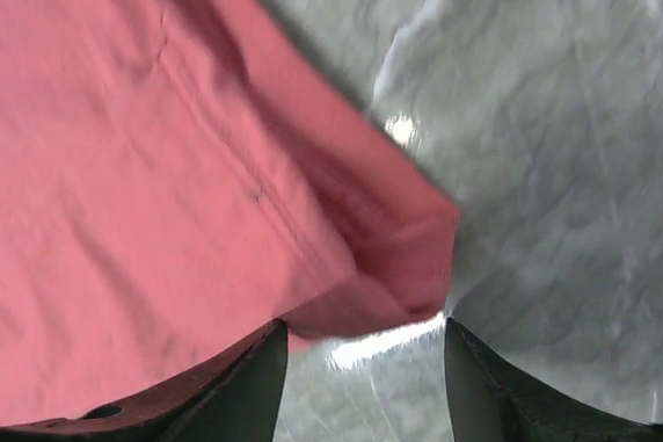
Would moving the gripper 3 centimetres in its pointing direction leave it still before the cloth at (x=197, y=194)? Return a boolean. Answer: True
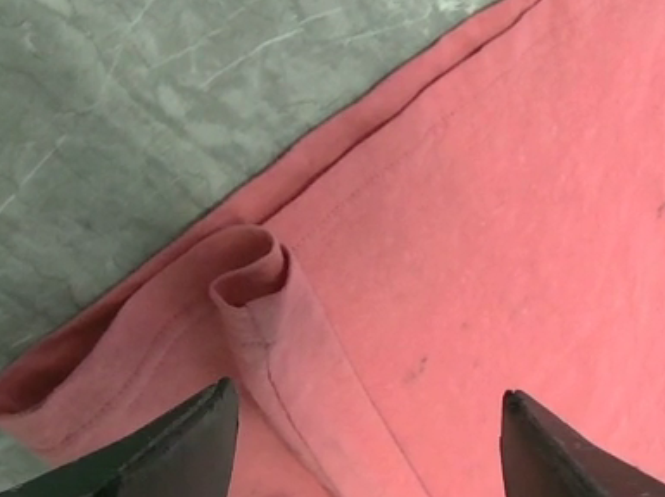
Would moving the gripper 30 centimetres in its pointing direction leave it still before the red fabric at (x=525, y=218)? Return a boolean. Answer: False
